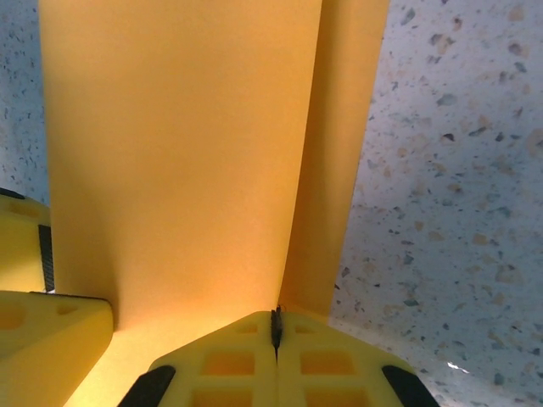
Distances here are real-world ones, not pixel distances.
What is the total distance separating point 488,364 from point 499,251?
0.095ft

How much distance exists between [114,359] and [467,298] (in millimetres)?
107

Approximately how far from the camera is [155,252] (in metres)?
0.099

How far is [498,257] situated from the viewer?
0.075 meters

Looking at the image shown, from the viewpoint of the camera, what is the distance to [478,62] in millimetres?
70

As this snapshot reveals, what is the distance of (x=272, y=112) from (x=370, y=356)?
62 millimetres

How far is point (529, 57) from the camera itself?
0.066 metres

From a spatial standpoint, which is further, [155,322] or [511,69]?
[155,322]

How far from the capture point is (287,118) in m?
0.088

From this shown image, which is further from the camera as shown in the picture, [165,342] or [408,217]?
[165,342]

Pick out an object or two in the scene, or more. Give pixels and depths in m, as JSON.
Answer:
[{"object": "paper", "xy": [178, 153], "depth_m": 0.093}]

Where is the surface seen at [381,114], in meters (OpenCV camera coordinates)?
(0.026, -0.023, 0.081)

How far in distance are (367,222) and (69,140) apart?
0.088m

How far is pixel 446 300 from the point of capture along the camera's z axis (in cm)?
8.2

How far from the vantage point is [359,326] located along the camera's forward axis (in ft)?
0.307

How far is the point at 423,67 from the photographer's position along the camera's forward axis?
75 millimetres

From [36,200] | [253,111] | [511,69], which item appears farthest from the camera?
[36,200]

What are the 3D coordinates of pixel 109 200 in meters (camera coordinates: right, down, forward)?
(-0.048, -0.002, 0.098)
